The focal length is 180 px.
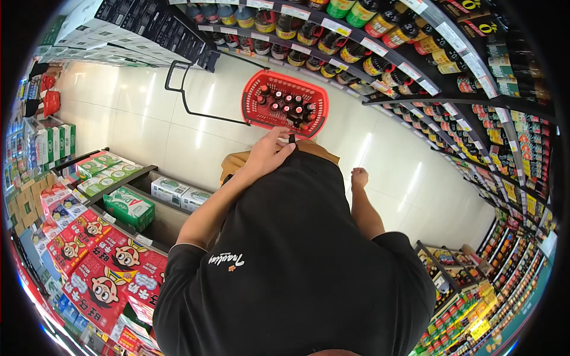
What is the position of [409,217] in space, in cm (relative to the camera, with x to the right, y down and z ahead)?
(126.7, 37.9, 151.2)

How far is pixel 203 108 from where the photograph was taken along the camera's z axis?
123.1 centimetres

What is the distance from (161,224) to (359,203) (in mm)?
1042

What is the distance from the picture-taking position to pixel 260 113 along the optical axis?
3.823 feet

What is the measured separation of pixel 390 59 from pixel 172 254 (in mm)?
829

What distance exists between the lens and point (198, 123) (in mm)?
1203

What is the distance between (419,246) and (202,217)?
2150 mm

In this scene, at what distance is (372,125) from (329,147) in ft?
1.42

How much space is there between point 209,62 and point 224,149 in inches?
25.84

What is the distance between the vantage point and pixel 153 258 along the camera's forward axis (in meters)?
0.57

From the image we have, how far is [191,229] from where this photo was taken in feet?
1.12

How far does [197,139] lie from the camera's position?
1.25m

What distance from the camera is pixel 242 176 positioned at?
39.9 cm

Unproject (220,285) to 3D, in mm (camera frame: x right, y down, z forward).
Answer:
(-78, 129, 188)

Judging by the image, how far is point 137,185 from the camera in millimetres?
1005

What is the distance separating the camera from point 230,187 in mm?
386

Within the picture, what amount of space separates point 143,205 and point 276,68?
3.985ft

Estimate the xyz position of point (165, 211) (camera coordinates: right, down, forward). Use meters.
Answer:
(-0.691, 0.185, 0.898)
